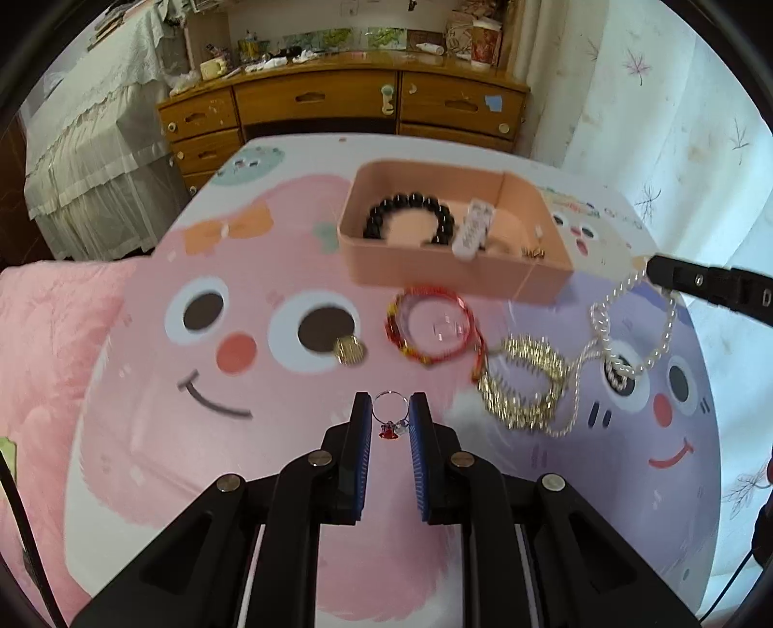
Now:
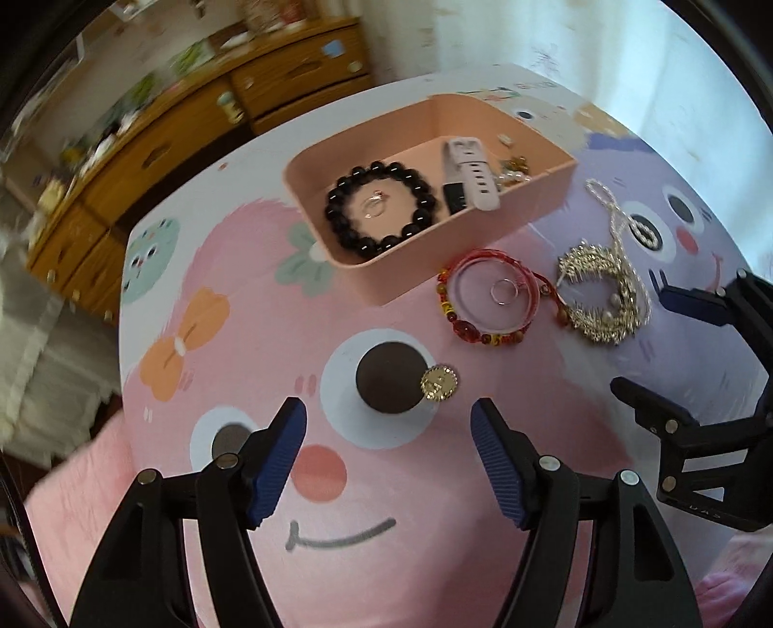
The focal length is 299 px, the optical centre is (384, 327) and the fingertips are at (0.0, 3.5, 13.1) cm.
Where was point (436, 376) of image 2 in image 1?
[348, 343]
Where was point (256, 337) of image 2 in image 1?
[271, 255]
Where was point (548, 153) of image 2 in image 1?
[557, 253]
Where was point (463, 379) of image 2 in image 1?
[367, 361]
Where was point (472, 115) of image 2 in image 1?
[525, 201]
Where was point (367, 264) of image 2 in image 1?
[357, 245]
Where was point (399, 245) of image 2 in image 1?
[386, 245]
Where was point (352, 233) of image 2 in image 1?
[376, 231]
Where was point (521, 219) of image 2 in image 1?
[501, 291]
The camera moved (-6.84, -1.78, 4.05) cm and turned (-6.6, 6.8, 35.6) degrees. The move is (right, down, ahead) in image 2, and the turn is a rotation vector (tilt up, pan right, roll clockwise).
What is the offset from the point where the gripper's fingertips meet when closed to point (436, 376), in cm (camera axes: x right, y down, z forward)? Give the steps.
In image 1: (348, 343)
Lens distortion: small
Without the rotation = (348, 343) rotated by (6.6, -6.8, -35.6) degrees = (320, 340)
Parallax in x = 320 − 436 = -116 px
Pixels from centre = 320 − 384 = -64 px
Depth = (focal length × move right − pixels from centre × move ahead) ÷ parallax = (299 × (-6.84) − (-64) × 4.05) ÷ (-116) = (-2045.16 − (-259.2)) ÷ (-116) = -1785.96 ÷ (-116) = 15.4 cm
Right of the camera = (x − centre x) × depth ÷ focal length = (436 − 384) × 15.4 ÷ 299 = 2.7 cm
Down from the camera = (y − centre y) × depth ÷ focal length = (376 − 327) × 15.4 ÷ 299 = 2.5 cm
From the fingertips = (right, down, depth) − fingertips = (2.7, 2.5, 15.4) − (0.0, 3.5, 13.1) = (2.7, -1.0, 2.3) cm
Between the fingers? no
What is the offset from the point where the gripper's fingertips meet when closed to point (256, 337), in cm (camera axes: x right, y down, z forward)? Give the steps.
In image 1: (271, 255)
Lens distortion: too large to triangulate
Estimated depth ≈ 18.8 cm
Right of the camera ≈ -8.6 cm
Down from the camera ≈ 0.7 cm
From the fingertips = (right, down, depth) − fingertips = (-8.6, 0.7, 18.8) − (0.0, 3.5, 13.1) = (-8.6, -2.8, 5.7) cm
Between the fingers? no
